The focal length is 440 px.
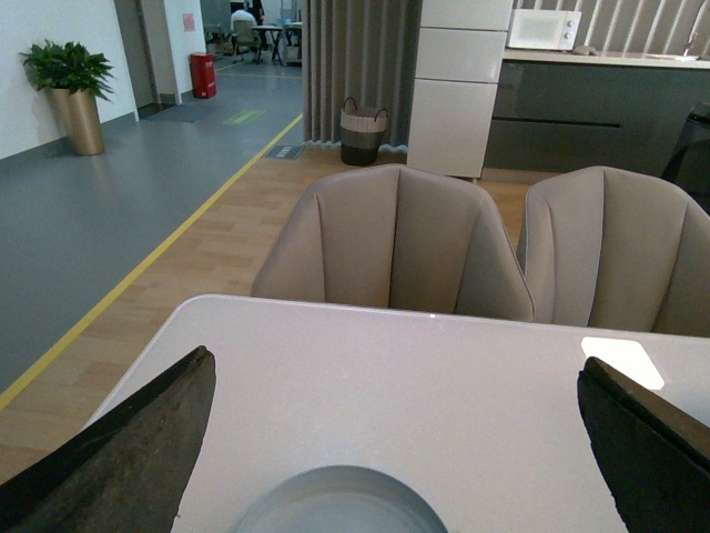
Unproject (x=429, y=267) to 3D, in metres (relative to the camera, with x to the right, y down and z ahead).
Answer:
(0.139, -0.011, 0.818)

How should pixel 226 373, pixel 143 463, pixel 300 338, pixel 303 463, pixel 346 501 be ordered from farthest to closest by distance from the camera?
pixel 300 338 > pixel 226 373 > pixel 303 463 > pixel 346 501 > pixel 143 463

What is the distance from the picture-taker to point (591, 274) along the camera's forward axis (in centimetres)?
85.2

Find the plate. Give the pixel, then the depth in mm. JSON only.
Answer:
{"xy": [338, 504], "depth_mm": 429}

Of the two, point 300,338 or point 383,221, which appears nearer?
point 300,338

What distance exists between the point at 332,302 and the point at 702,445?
78.2cm

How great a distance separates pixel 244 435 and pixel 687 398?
1.923 feet

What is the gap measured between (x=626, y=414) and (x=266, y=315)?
681 mm

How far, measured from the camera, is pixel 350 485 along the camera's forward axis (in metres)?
0.440

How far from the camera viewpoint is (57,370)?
1575 mm

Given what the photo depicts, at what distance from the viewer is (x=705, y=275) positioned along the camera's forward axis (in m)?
0.830

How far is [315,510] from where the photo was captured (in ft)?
1.392

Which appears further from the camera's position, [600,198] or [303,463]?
[600,198]

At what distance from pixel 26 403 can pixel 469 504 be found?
1564 millimetres

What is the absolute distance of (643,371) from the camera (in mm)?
638

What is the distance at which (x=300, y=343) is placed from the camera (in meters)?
0.669

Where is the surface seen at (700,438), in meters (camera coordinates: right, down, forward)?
(0.057, 0.027, 0.073)

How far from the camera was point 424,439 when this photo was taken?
520mm
